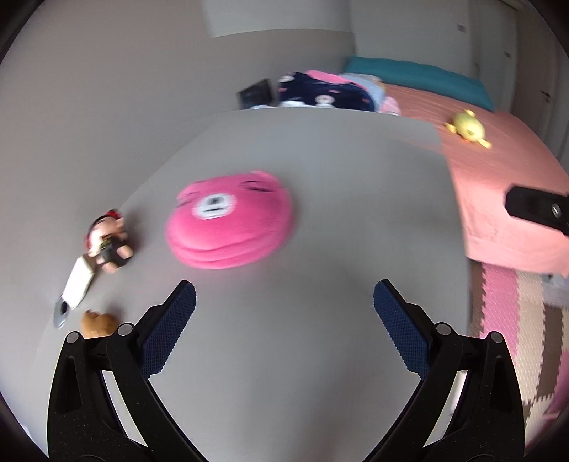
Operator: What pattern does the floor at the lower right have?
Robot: The floor has a patchwork of differently colored blocks, including pink, cream and brown.
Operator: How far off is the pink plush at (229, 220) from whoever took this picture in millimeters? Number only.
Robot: 176
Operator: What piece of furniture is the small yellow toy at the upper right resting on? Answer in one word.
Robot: Bed
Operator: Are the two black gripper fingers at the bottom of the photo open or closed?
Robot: The two gripper fingers are open, with a gap between them.
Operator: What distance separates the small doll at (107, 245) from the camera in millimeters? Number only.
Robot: 187
